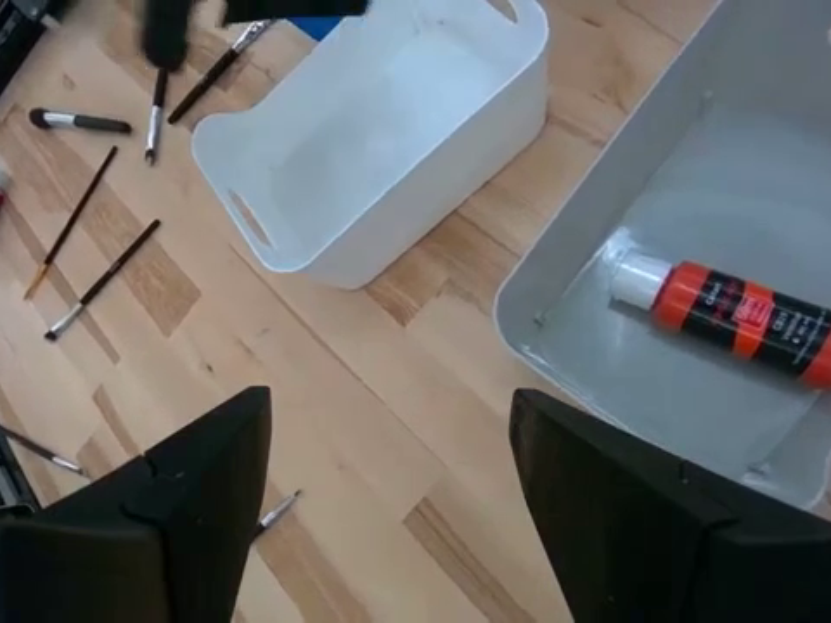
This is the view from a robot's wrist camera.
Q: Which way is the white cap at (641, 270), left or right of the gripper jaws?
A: Going by the photo, right.
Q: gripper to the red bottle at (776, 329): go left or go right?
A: Right for the red bottle at (776, 329).
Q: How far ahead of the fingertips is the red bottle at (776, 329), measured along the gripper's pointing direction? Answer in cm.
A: Approx. 13.5 centimetres.
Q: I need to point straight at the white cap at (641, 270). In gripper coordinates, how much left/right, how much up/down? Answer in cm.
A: The alignment correction needed for the white cap at (641, 270) in the gripper frame is 14.1 centimetres to the right and 2.3 centimetres down.
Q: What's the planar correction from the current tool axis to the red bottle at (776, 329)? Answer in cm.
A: Move the gripper 18.3 centimetres to the right and 3.8 centimetres down.
